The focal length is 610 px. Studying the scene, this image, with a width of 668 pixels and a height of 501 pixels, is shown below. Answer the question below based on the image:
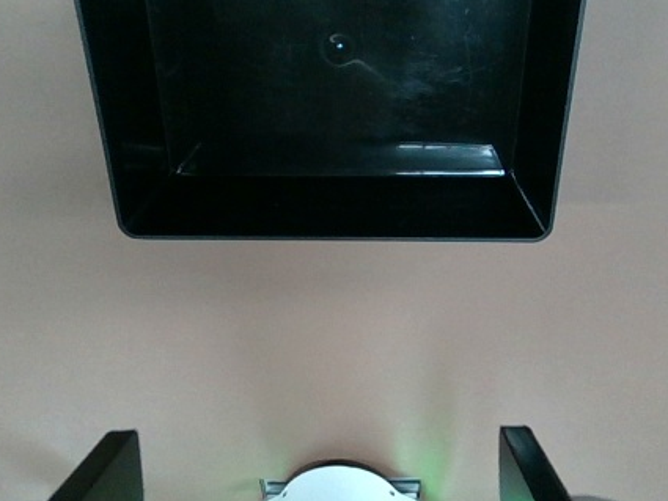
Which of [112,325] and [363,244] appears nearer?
[363,244]

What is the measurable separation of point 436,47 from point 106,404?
20.49 inches

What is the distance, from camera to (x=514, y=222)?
459mm

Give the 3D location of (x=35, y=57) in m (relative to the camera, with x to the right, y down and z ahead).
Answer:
(-0.249, -0.162, 0.507)

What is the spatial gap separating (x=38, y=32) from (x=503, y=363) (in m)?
0.526

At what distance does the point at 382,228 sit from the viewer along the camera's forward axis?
1.522ft

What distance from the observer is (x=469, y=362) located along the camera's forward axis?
0.628 meters

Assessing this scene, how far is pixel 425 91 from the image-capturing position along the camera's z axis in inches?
19.48

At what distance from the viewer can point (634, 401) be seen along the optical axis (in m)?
0.636

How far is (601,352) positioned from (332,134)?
0.351 meters

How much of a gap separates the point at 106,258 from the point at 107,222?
0.040m

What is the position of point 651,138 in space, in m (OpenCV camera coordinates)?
(0.269, -0.094, 0.496)

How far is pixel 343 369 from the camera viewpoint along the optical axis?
2.117 feet

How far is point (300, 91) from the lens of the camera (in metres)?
0.503

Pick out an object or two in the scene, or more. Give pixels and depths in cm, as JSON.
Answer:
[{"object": "black box", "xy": [326, 222], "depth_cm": 47.4}]

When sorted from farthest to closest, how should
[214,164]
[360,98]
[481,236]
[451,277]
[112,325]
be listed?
1. [112,325]
2. [451,277]
3. [214,164]
4. [360,98]
5. [481,236]

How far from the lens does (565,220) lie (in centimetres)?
54.1

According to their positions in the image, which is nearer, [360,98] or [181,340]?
[360,98]
